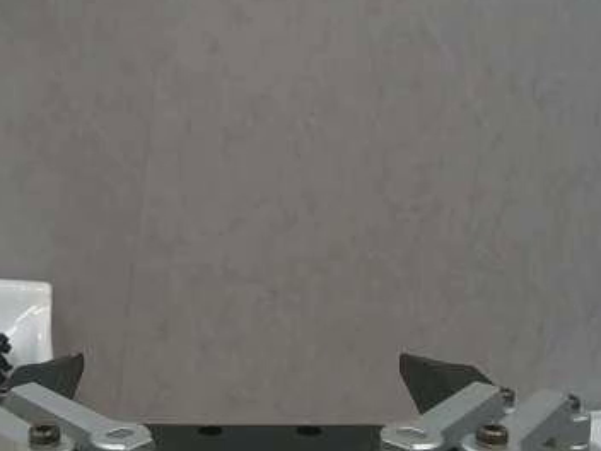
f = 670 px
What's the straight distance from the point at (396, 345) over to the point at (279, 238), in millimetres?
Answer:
215
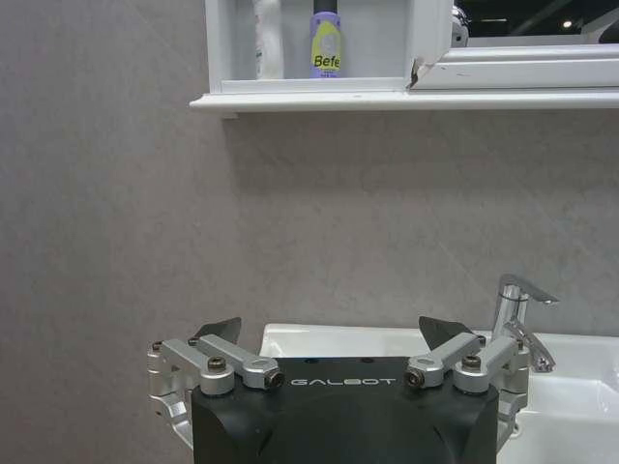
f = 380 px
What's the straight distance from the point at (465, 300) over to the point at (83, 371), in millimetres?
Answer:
766
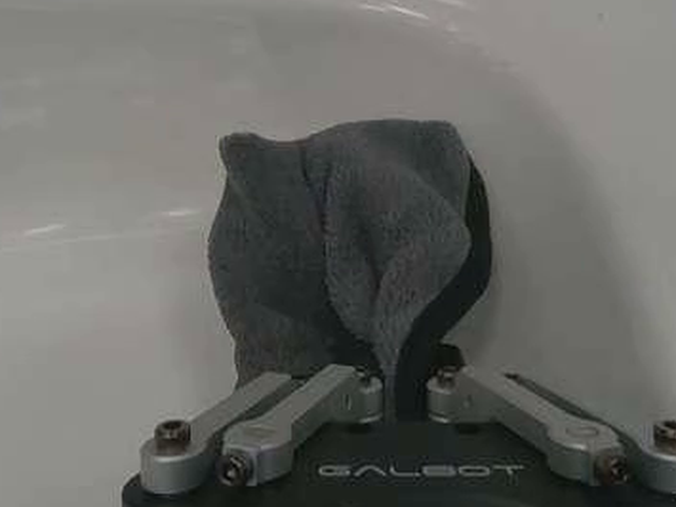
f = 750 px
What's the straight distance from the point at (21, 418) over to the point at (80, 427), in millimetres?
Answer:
23
